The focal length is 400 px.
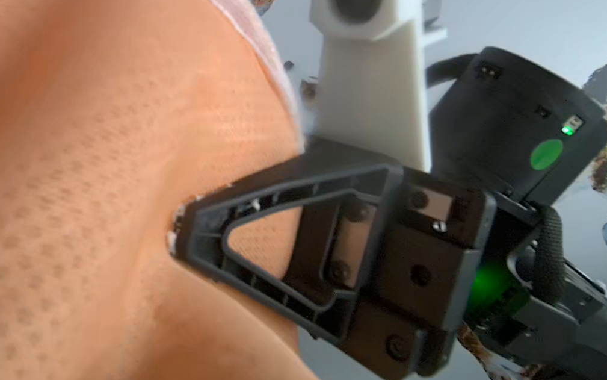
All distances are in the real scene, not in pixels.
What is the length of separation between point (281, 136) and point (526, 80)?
0.150 meters

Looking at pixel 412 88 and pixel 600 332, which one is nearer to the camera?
pixel 412 88

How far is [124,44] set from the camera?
71 mm

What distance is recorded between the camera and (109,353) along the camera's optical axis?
0.068m

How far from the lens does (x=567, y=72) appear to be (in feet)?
2.102

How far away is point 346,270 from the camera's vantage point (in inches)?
6.88

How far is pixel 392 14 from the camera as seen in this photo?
166 millimetres

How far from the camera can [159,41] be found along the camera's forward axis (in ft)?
0.252

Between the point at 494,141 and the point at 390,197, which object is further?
the point at 494,141

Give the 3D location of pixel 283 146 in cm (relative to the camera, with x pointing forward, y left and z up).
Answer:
(14.6, 0.8, 1.5)

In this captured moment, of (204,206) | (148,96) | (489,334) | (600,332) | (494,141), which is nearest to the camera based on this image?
(148,96)

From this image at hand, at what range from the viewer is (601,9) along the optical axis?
621mm

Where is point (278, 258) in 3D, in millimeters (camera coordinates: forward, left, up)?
(156, 11, -23)

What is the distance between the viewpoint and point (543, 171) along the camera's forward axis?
0.251m

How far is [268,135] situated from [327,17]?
72 mm

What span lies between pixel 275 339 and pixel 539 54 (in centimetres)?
66.4

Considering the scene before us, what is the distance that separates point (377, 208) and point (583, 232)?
61.0 centimetres

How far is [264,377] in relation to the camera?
74mm

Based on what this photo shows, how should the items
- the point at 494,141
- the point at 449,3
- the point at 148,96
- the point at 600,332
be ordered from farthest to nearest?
the point at 449,3 → the point at 600,332 → the point at 494,141 → the point at 148,96

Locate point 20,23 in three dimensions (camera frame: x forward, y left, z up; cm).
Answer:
(6.2, 5.2, 2.9)

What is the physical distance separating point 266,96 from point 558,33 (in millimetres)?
626

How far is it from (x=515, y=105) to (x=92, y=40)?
22.1cm

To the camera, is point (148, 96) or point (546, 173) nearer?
point (148, 96)
